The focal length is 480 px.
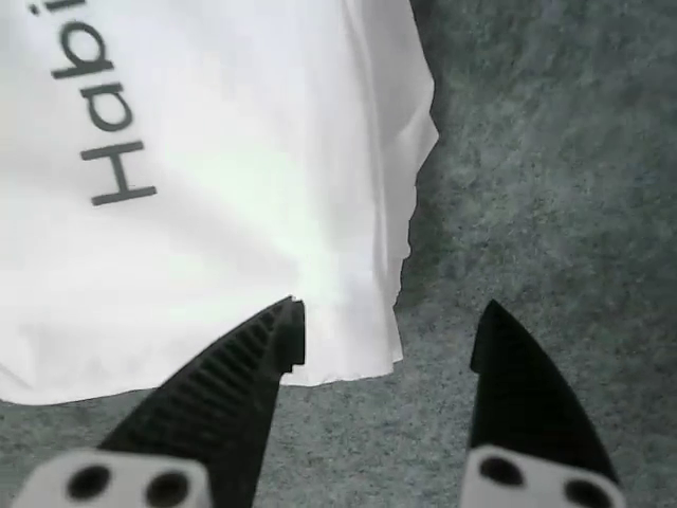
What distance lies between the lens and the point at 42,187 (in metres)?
0.165

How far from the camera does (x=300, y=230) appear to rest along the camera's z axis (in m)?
0.167

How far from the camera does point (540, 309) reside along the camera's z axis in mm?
183

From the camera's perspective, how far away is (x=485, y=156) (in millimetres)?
153

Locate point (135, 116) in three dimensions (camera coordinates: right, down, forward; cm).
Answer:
(-6.2, -4.1, 15.1)

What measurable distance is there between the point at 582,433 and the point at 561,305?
10.6cm

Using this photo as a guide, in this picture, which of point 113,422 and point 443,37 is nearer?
point 443,37

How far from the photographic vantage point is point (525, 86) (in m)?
0.142

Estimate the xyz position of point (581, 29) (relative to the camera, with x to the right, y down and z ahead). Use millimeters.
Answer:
(69, -61, 133)

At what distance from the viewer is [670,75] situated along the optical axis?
0.138 metres

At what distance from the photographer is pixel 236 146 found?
154 mm

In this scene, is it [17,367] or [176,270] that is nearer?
[176,270]

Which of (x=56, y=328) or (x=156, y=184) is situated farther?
(x=56, y=328)

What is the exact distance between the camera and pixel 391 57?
13.7cm

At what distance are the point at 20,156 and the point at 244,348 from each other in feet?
0.365

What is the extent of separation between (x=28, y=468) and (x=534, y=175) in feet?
0.907

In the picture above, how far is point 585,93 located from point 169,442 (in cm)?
14.2

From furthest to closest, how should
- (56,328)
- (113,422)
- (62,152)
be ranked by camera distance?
(113,422) → (56,328) → (62,152)

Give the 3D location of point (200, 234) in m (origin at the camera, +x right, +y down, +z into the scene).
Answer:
(-0.047, -0.005, 0.171)

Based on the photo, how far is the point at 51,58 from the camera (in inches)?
5.66

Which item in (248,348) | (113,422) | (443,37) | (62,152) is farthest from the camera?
(113,422)

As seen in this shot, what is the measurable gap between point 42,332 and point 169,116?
0.112 meters

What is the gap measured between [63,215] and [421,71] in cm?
13.1
